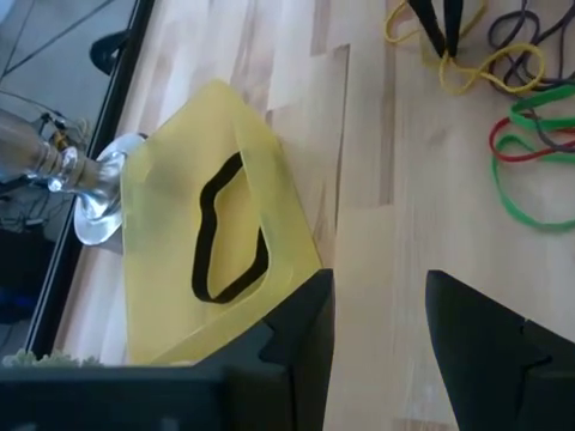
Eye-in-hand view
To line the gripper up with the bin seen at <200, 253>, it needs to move 5.3 in left.
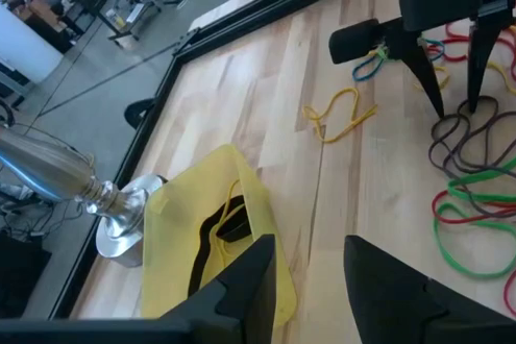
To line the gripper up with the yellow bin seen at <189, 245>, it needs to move 4.6 in left.
